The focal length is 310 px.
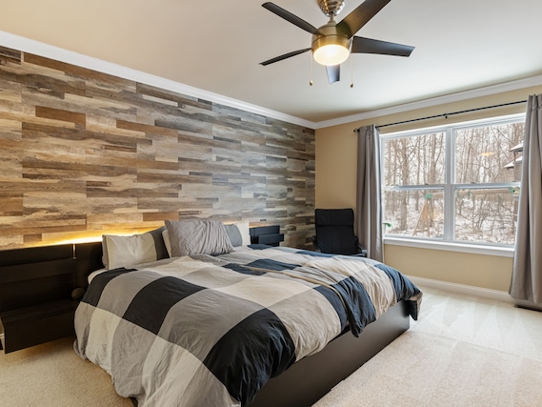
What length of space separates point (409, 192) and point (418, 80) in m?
1.67

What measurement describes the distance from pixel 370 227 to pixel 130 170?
3279mm

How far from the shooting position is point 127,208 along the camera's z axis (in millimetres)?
3213

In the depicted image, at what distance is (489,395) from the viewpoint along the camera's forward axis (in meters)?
1.86

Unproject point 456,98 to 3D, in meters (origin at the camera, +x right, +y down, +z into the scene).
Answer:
(2.34, -1.32, 3.81)

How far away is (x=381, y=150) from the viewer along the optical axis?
470 centimetres

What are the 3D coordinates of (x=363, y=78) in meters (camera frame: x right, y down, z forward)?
(1.02, -1.38, 3.36)

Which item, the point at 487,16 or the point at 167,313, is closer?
the point at 167,313

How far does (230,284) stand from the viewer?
2031 millimetres

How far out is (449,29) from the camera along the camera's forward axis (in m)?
2.36

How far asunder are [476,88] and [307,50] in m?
2.70

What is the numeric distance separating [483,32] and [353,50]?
1.20 m

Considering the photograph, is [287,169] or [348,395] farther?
[287,169]

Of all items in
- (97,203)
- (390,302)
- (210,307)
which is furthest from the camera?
(97,203)

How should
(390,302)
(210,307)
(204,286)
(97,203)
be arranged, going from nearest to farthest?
(210,307), (204,286), (390,302), (97,203)

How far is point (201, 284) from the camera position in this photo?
2.03m

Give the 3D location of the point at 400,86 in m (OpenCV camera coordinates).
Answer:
(1.53, -1.38, 3.59)

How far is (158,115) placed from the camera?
343 centimetres

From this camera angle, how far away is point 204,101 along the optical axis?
3.82 m

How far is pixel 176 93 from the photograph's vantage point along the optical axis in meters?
3.57

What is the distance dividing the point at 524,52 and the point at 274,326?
128 inches

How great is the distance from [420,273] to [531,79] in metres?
2.62

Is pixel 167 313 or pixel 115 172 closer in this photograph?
pixel 167 313
